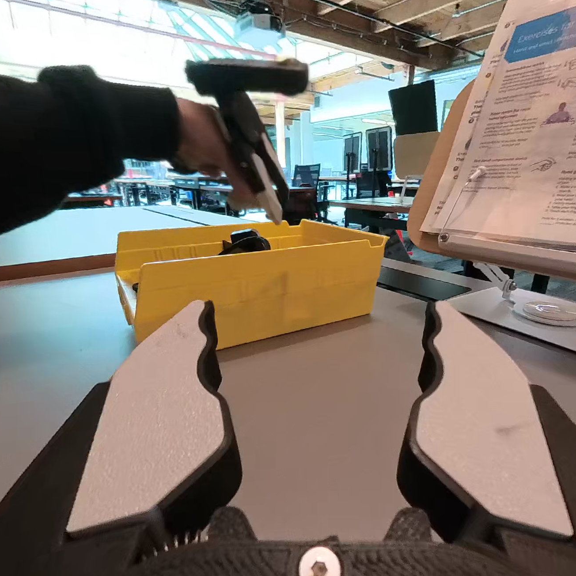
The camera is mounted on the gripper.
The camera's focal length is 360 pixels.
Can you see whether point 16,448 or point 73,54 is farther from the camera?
point 73,54
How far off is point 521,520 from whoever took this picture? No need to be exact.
~0.05 metres
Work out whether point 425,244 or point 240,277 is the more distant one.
point 425,244
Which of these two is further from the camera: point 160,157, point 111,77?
point 111,77
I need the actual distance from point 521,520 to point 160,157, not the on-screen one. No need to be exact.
~0.44 metres
